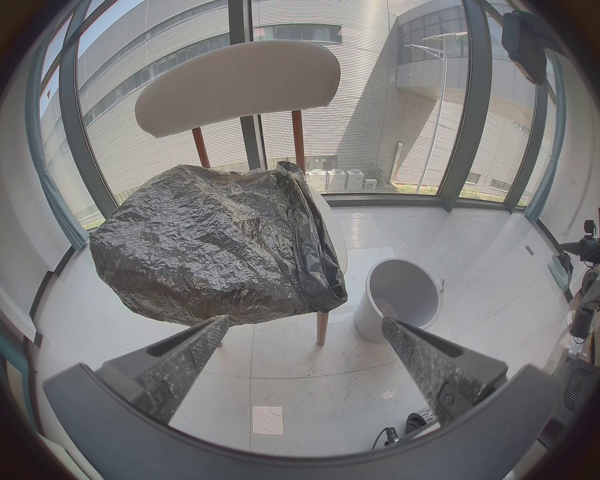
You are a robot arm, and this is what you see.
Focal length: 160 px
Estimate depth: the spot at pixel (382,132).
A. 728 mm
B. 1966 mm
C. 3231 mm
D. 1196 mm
A
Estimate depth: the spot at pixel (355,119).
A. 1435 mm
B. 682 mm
B
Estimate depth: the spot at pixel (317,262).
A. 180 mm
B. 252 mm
A
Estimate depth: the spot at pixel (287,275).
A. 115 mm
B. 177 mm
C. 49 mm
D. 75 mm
B
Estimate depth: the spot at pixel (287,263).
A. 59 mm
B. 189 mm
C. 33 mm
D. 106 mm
B
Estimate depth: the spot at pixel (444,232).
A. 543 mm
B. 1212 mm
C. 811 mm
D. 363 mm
C
